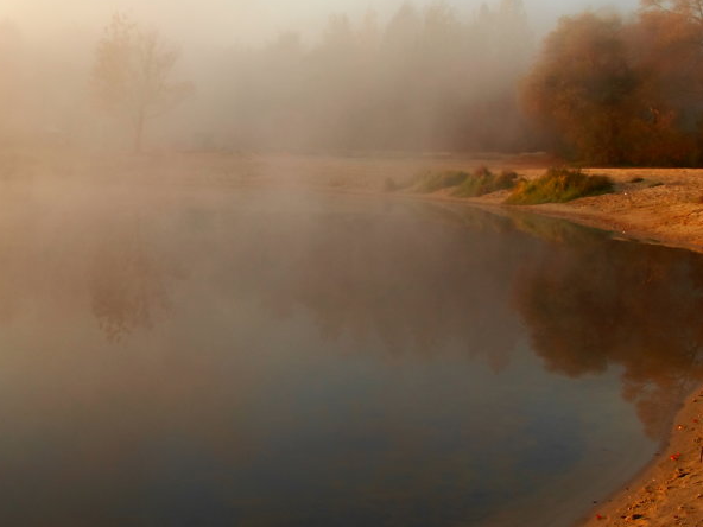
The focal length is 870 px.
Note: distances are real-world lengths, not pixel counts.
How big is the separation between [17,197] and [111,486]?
29019 millimetres

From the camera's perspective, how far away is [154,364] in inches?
361

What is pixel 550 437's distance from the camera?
7.39 meters

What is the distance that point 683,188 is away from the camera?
2738 centimetres

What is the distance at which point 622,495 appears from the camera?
609 cm

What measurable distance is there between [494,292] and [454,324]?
9.17ft

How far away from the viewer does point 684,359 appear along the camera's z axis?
396 inches

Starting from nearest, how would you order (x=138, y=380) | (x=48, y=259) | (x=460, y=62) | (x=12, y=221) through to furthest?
(x=138, y=380), (x=48, y=259), (x=12, y=221), (x=460, y=62)

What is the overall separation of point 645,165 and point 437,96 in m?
29.5

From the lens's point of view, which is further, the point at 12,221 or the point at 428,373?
the point at 12,221

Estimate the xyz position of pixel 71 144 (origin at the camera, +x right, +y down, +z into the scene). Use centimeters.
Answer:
(-1976, -843, 5995)

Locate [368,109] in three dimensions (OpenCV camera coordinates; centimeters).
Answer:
(122, -1206, 6899)

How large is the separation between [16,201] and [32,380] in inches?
952

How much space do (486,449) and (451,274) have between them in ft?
31.0

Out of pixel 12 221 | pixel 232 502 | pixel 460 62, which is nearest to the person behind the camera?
pixel 232 502

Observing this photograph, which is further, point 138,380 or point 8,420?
point 138,380

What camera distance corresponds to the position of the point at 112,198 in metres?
34.2

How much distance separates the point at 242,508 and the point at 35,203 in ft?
86.8

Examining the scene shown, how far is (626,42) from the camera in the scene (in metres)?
43.0

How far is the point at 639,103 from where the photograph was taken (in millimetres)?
41048

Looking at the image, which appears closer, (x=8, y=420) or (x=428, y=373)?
(x=8, y=420)

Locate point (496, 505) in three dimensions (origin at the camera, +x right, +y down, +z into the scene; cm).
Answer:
(96, 162, 598)

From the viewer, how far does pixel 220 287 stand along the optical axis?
14141mm
